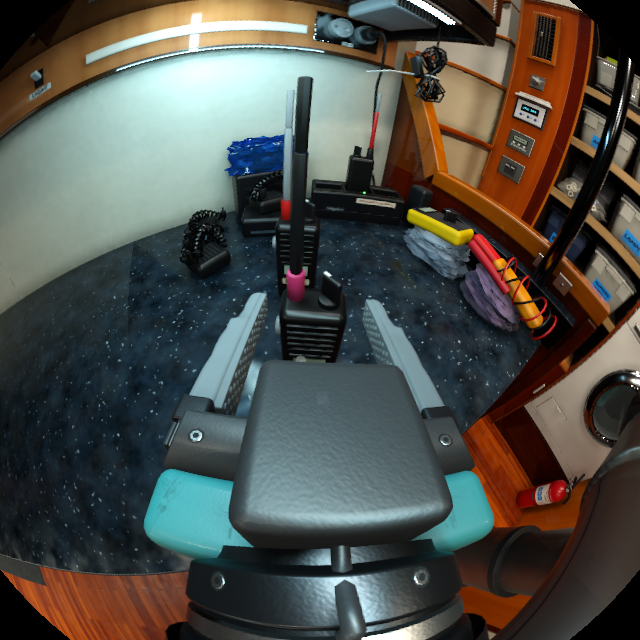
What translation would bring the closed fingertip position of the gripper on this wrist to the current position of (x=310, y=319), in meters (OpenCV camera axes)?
(-0.004, 0.009, 0.002)

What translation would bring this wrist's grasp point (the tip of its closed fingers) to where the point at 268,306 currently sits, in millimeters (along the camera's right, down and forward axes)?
(-66, -9, 152)

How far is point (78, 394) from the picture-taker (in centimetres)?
19.8

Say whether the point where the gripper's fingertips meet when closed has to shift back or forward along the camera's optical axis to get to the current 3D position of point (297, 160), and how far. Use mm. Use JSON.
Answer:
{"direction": "back", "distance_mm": 67}

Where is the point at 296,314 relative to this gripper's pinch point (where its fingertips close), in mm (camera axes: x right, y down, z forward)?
(-14, 5, 2)

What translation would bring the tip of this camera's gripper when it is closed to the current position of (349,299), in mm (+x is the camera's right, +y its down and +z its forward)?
(44, -20, 173)

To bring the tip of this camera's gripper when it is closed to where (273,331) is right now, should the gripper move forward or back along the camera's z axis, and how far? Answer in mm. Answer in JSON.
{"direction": "forward", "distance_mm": 127}

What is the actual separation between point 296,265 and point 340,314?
0.154 ft

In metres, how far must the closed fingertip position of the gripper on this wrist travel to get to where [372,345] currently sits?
0.049

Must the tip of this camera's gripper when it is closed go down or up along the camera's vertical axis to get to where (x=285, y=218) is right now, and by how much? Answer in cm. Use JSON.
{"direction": "up", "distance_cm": 10.3}

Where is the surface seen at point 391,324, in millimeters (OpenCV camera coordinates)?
(41, 3, 136)

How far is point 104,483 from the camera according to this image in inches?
5.70

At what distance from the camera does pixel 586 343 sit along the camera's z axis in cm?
62.2

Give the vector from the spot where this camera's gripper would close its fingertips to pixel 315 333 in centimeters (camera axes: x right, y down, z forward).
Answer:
(0.0, 1.9, 1.1)

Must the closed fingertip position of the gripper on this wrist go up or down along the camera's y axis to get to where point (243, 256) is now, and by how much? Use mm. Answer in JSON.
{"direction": "up", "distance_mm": 97}

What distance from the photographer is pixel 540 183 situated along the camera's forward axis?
0.546 m

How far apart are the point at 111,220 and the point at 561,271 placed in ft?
2.860

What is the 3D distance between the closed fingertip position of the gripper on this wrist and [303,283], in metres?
0.018

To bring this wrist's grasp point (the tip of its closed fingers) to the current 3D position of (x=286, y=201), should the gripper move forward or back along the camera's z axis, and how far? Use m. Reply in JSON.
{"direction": "forward", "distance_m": 0.069}

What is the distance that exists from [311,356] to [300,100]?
0.181 meters
